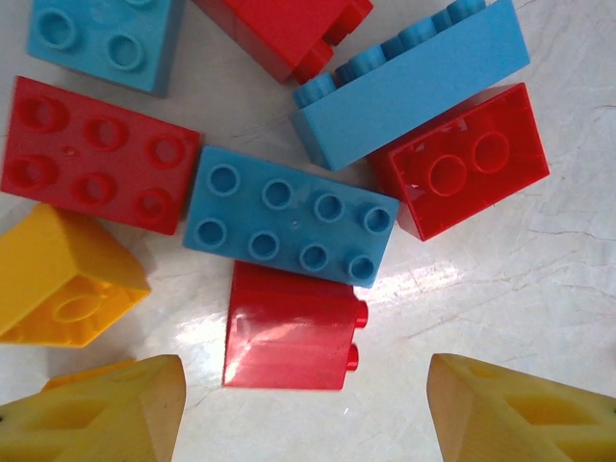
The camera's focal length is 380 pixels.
Please report the distance between the lens and the red six-stud brick at 97,168. [inches] Return JSON. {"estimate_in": 4.1}
In terms of distance to the camera, which is greater: the spot at pixel 172,206 or the spot at pixel 563,323? Return JSON. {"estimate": "spot at pixel 563,323"}
What's the distance to the blue eight-stud brick at 290,230 from the camera position in inches? Return JSON. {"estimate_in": 4.6}
depth from camera for the yellow brick at 67,279
[inches] Return JSON. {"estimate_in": 3.9}
